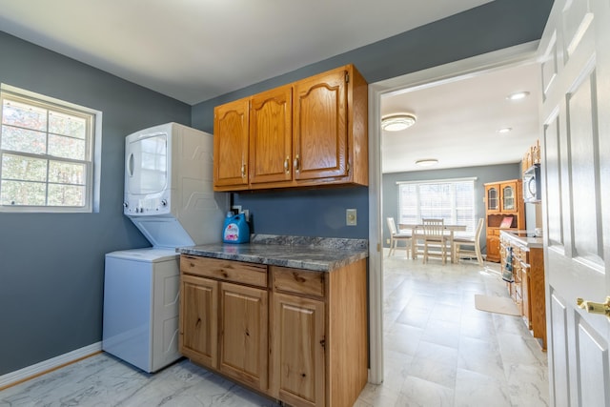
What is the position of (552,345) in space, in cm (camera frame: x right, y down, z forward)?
(117, 67, 125)

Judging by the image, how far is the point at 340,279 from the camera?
4.81 feet

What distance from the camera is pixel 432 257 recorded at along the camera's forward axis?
655 centimetres

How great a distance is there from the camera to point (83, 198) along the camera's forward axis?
225 cm

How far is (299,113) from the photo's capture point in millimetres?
1836

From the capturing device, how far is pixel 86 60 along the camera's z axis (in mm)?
2141

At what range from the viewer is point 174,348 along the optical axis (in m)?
2.02

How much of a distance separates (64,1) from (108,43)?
381 mm

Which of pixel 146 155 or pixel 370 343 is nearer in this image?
pixel 370 343

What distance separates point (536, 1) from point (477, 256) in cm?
530

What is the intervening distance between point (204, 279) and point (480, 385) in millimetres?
2017

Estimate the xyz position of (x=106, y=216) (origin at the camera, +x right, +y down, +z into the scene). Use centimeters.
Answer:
(-173, 12, 230)

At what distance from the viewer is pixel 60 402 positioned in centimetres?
162

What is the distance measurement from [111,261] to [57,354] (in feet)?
2.44

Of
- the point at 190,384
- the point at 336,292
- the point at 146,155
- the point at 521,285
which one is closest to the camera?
the point at 336,292

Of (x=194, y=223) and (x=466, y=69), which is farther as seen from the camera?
(x=194, y=223)

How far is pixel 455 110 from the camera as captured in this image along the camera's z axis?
3070mm

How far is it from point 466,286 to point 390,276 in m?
1.17

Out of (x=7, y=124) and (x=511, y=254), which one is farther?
(x=511, y=254)

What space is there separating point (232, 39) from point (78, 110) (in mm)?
1455

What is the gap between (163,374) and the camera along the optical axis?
191cm

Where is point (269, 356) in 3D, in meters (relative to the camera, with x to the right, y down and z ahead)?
(-0.21, 0.89, 1.53)

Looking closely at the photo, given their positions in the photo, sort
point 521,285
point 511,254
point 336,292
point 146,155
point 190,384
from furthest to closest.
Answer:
point 511,254, point 521,285, point 146,155, point 190,384, point 336,292
